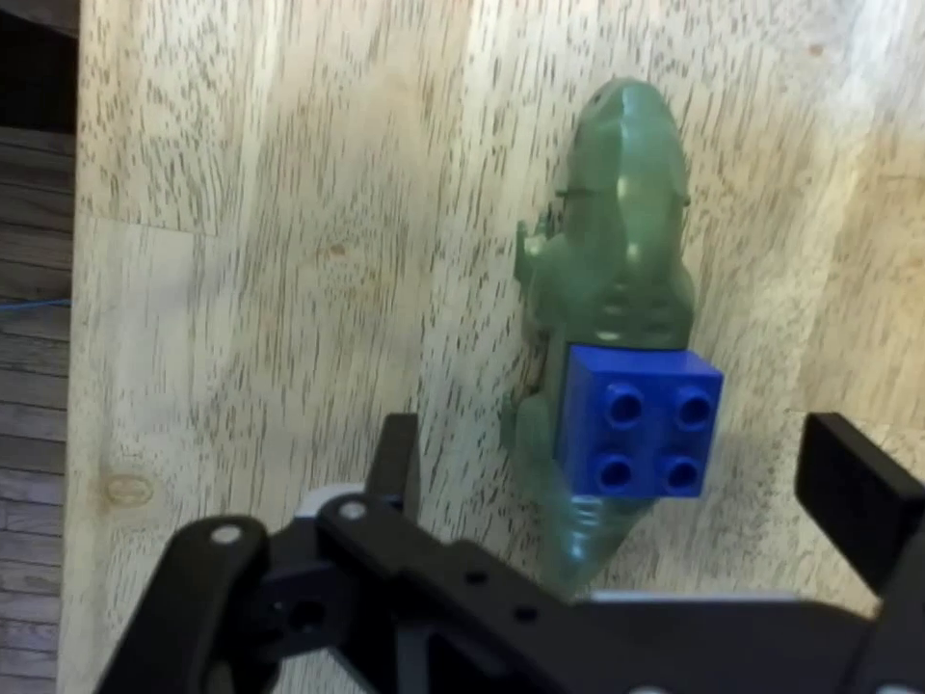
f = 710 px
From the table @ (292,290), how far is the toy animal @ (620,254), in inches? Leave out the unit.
4.1
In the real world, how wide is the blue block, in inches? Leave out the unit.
1.4
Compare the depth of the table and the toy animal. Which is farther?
table
